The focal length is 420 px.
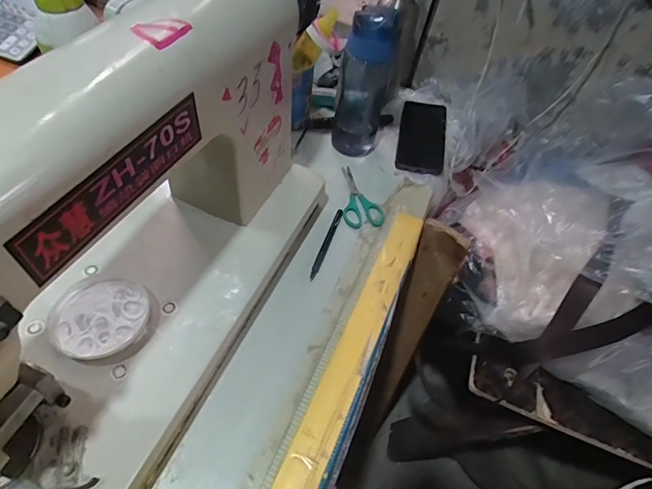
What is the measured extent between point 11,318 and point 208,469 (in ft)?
0.815

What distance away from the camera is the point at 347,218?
0.600m

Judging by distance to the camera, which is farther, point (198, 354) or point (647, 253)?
point (647, 253)

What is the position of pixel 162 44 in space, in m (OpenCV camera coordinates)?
(-0.116, -0.142, 0.295)

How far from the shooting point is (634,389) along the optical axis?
1.963 feet

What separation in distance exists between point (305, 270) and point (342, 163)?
218 mm

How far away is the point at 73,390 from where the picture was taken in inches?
14.80

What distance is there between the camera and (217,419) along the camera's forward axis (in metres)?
0.426

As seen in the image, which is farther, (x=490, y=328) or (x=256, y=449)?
(x=490, y=328)

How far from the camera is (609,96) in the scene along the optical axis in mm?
640

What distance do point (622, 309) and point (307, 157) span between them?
503mm

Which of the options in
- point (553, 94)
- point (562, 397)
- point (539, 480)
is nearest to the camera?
point (562, 397)

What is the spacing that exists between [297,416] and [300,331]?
9.7 cm

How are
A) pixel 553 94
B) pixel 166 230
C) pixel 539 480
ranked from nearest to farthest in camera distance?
pixel 166 230 < pixel 553 94 < pixel 539 480

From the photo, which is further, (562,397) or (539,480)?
(539,480)

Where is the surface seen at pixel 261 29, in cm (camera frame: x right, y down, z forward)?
(-5.8, -19.4, 37.7)

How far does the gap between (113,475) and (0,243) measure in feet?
0.751

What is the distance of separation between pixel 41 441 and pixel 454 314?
598 millimetres

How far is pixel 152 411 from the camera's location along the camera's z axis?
37.8cm

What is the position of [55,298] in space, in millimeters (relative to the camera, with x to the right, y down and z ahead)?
(-281, 56, 434)

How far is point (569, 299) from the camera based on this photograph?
63.3 centimetres

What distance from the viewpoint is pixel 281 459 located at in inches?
16.20

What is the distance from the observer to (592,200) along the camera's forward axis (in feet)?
2.120
